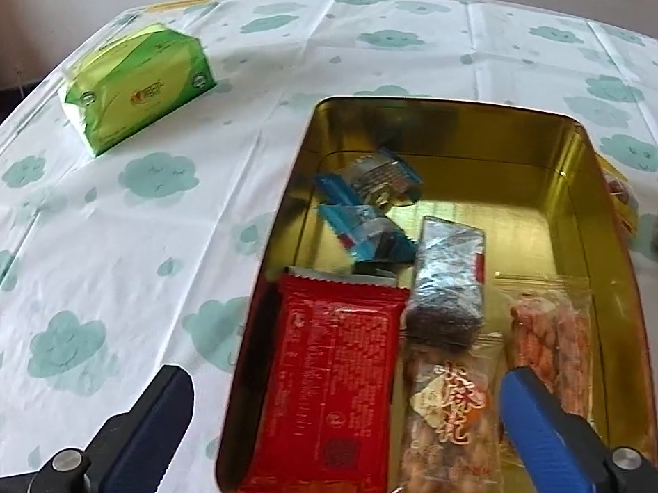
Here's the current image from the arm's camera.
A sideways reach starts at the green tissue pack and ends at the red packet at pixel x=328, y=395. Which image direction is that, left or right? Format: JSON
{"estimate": "right"}
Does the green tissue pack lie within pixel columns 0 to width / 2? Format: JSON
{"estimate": "yes"}
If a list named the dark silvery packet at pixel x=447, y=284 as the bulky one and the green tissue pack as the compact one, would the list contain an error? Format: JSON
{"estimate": "yes"}
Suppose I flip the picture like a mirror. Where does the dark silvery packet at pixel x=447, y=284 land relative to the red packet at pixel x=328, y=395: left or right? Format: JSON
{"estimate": "left"}
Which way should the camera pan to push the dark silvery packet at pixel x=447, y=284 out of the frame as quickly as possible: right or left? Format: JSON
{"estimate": "left"}
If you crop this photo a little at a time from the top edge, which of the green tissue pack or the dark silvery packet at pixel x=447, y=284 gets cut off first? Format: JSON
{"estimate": "the green tissue pack"}
